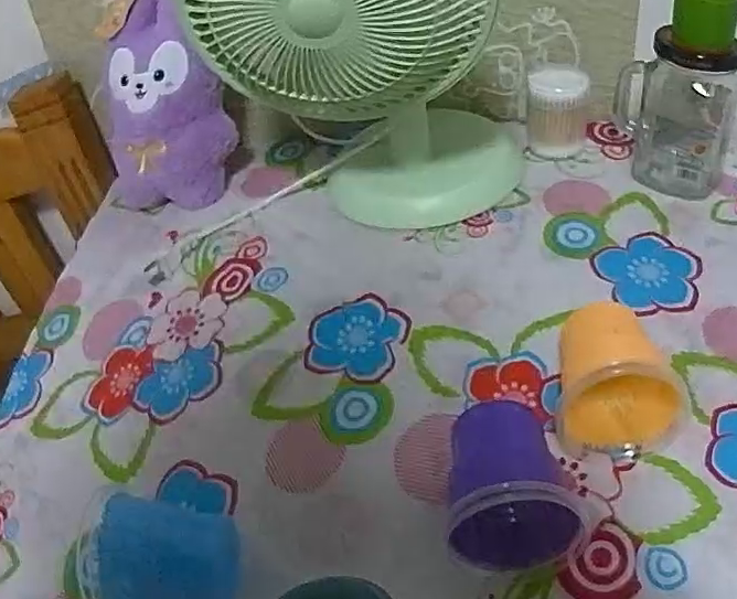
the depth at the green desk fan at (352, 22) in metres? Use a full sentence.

Seen from the camera, the green desk fan at (352, 22) lies at a depth of 0.403m.

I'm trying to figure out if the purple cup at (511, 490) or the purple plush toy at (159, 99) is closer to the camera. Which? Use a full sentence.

In the comparison between the purple cup at (511, 490) and the purple plush toy at (159, 99), the closer to the camera is the purple cup.

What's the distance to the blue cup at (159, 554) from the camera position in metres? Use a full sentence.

The camera sees the blue cup at (159, 554) at a depth of 0.333m.

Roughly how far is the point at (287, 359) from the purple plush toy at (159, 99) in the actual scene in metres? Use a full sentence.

The segment joining the point at (287, 359) and the purple plush toy at (159, 99) has a length of 0.289m.

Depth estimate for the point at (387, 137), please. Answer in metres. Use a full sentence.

From the viewpoint of this photo, the point at (387, 137) is 0.631m away.

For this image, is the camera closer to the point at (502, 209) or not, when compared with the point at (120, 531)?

No

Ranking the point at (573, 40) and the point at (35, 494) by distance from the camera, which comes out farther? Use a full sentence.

Between the point at (573, 40) and the point at (35, 494), the one lying at greater depth is the point at (573, 40).

